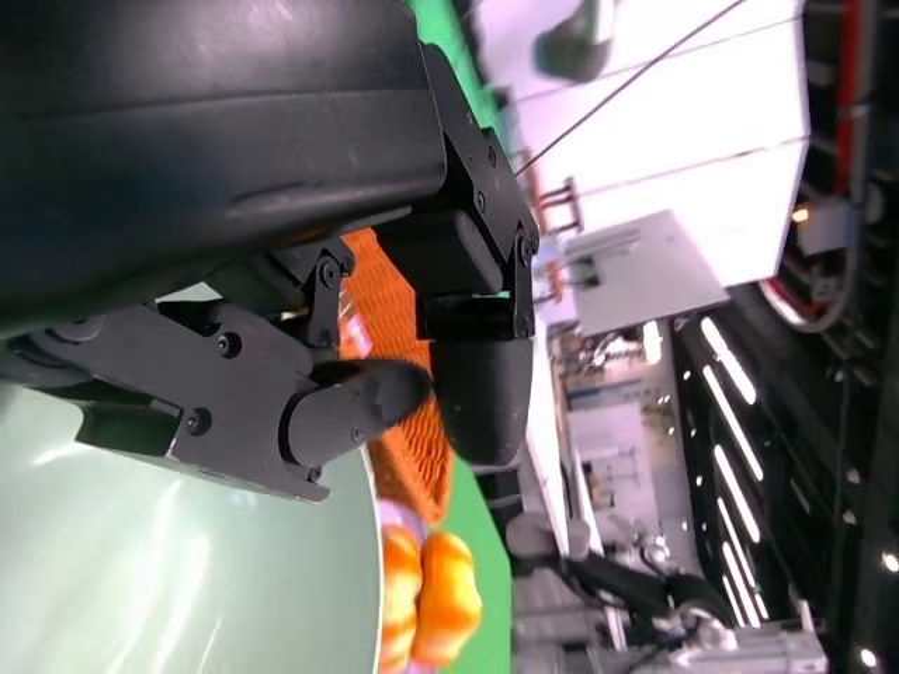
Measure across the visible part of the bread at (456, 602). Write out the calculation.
True size ≈ 5.1 cm
Endpoints: (419, 598), (482, 605)
Size in pixels = √((482 − 419)² + (605 − 598)²) = 63 px
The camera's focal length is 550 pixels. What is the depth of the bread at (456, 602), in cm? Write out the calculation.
Distance = focal length × true size / size in pixels = 550 × 5.1 / 63 = 44.5 cm
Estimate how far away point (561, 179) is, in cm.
209.1
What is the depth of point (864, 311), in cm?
451.8
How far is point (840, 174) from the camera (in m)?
4.41
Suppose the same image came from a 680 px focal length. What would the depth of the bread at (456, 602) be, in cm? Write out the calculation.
Distance = focal length × true size / size in pixels = 680 × 5.1 / 63 = 55.0 cm
